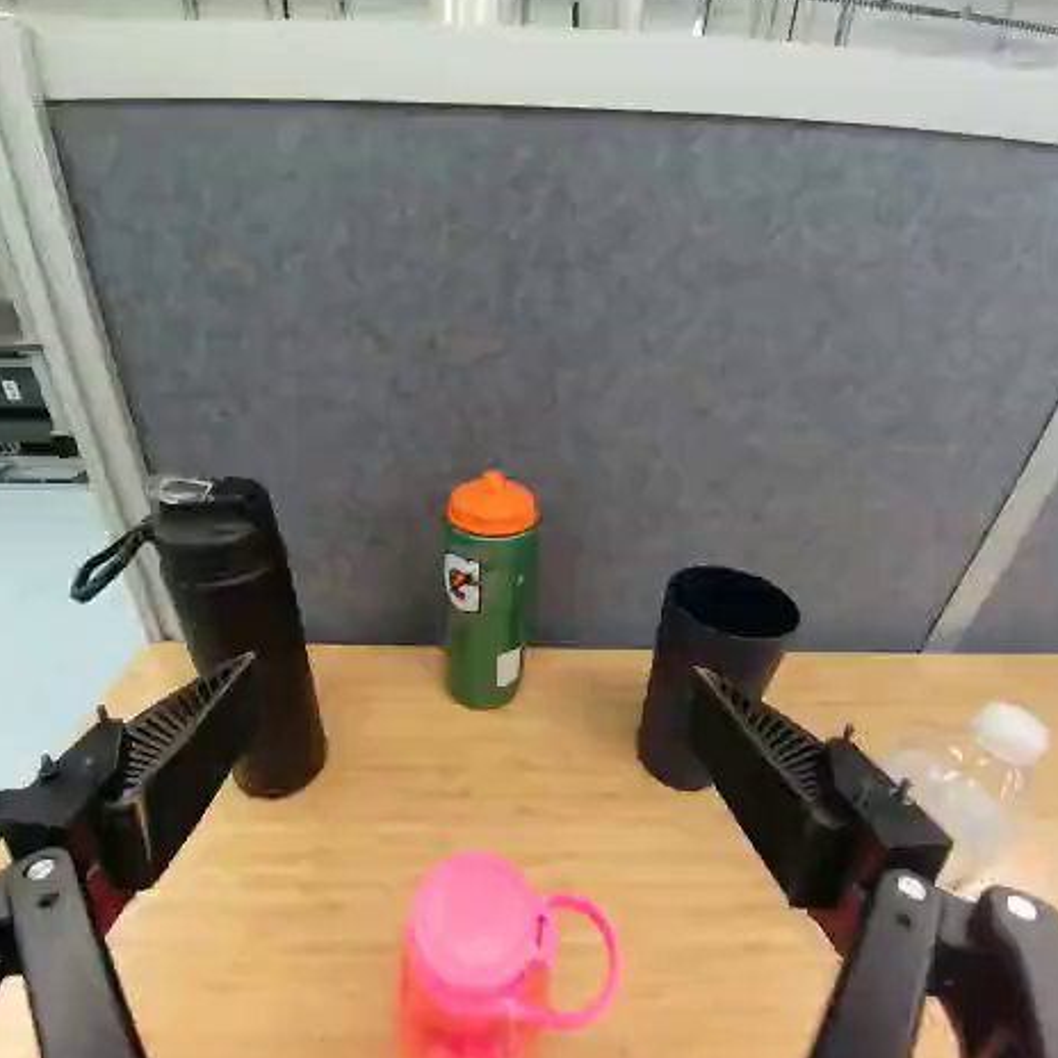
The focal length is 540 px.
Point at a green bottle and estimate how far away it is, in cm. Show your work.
Pixel: (491, 600)
Opposite edges: (443, 588), (532, 588)
Size in pixels = 532 - 443 = 89 px
Actual size: about 7.3 cm
Distance from the camera = focal length * actual size / size in pixels = 540 * 7.3 / 89 = 44.3 cm
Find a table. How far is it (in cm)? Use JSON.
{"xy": [338, 897], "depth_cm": 36.8}
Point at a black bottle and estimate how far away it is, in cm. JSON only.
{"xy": [242, 635], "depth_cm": 34.2}
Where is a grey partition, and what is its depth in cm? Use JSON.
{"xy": [635, 350], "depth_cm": 45.3}
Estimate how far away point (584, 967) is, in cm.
33.8
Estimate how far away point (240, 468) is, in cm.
49.9
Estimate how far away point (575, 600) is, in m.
0.584
